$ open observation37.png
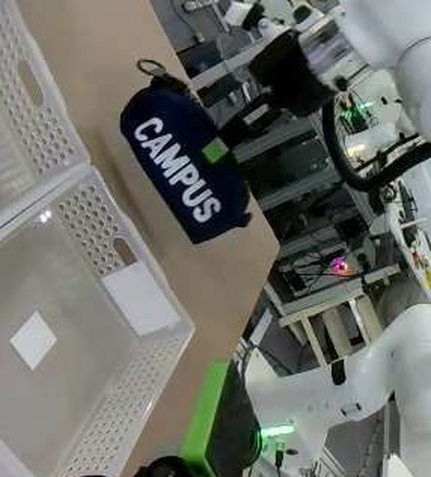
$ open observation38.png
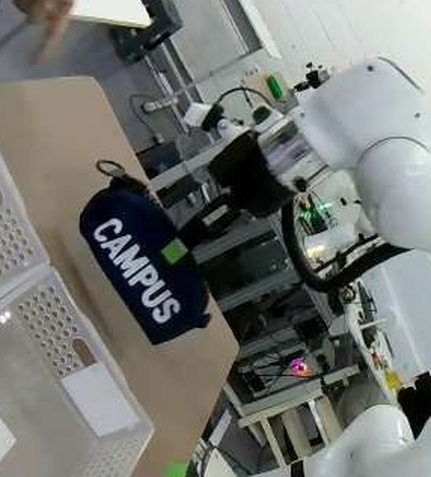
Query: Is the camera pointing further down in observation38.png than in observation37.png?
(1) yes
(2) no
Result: (2) no
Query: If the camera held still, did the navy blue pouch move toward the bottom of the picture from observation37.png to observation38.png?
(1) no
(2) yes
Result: (2) yes
